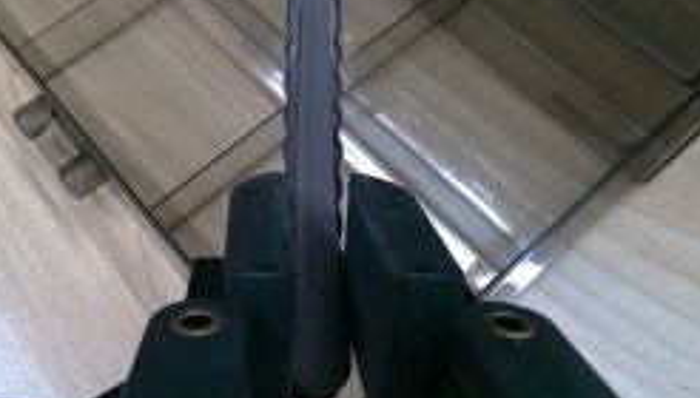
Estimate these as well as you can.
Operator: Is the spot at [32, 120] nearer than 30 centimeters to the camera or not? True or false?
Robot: True.
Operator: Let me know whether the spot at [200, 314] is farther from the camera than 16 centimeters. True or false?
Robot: False.
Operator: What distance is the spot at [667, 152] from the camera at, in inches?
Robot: The depth is 6.9 inches.
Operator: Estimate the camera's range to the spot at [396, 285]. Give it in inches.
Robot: Depth: 3.0 inches.
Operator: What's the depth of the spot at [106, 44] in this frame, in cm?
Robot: 20.2 centimeters.
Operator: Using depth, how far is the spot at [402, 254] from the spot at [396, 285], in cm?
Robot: ~0.5 centimeters
